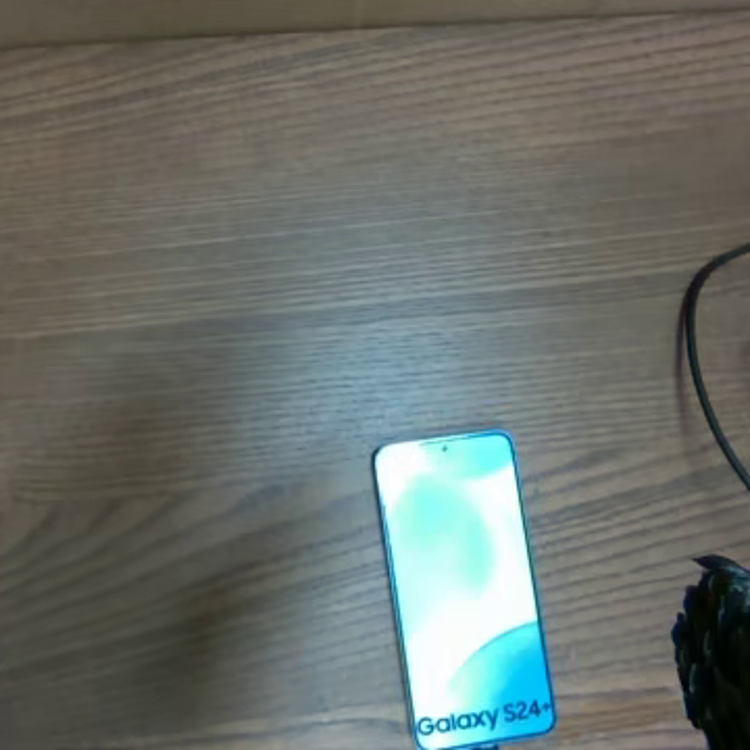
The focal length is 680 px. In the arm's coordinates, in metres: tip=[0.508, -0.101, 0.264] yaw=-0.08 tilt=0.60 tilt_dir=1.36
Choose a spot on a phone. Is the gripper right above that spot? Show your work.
Phone: pixel (448, 478)
Spot straight below the gripper: (267, 506)
Gap right in the picture ≈ 0.094 m
Gap up in the picture ≈ 0.017 m
Picture right, in the arm's axes = (cos(yaw), sin(yaw)) = (cos(-0.08), sin(-0.08)) = (0.997, -0.080)
Picture up, in the arm's axes = (-sin(yaw), cos(yaw)) = (0.080, 0.997)
Move = gap right * picture right + gap up * picture up = 0.094 * (0.997, -0.080) + 0.017 * (0.080, 0.997) = (0.095, 0.009) m
Goal = tip + move = (0.508, -0.101) + (0.095, 0.009) = (0.603, -0.092) m
Length of the move = sqrt(0.095^2 + 0.009^2) = 0.095 m
Lined up (within 0.02 m)? 0.095 >= 0.02, so no
